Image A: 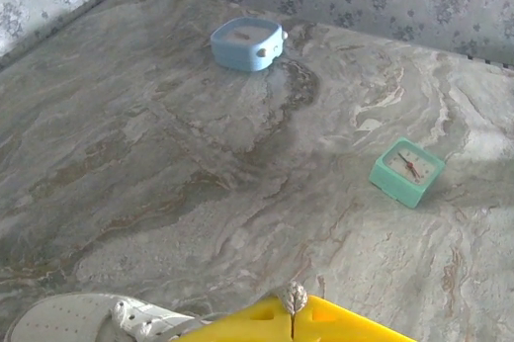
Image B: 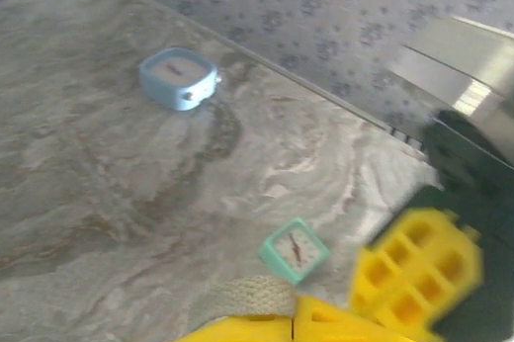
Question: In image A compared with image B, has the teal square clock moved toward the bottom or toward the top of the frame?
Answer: toward the top

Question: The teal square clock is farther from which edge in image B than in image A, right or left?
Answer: right

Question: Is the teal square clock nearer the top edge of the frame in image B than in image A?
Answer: no

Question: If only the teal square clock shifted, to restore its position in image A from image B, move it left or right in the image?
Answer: right

